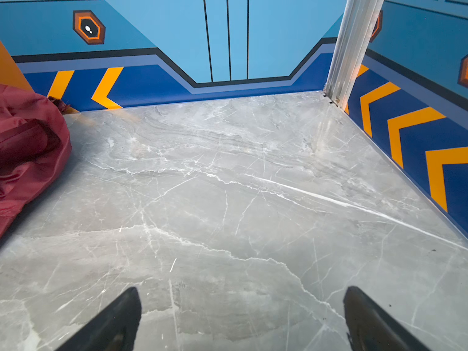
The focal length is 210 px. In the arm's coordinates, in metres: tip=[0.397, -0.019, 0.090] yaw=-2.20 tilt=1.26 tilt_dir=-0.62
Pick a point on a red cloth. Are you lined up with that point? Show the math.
Red cloth: at (12, 140)
Where the gripper would land if lowered vertically: (241, 336)
Gap right in the picture ~ -0.267 m
Gap up in the picture ~ 0.172 m
Picture right, in the arm's axes = (cos(yaw), sin(yaw)) = (cos(-2.20), sin(-2.20)) = (-0.589, -0.808)
Picture up, in the arm's axes = (-sin(yaw), cos(yaw)) = (0.808, -0.589)
Move = gap right * picture right + gap up * picture up = -0.267 * (-0.589, -0.808) + 0.172 * (0.808, -0.589) = (0.296, 0.114) m
New position = tip + move = (0.397, -0.019) + (0.296, 0.114) = (0.693, 0.095) m
Distance to move = sqrt(0.296**2 + 0.114**2) = 0.317 m
Lined up (within 0.02 m)? 0.317 >= 0.02, so no
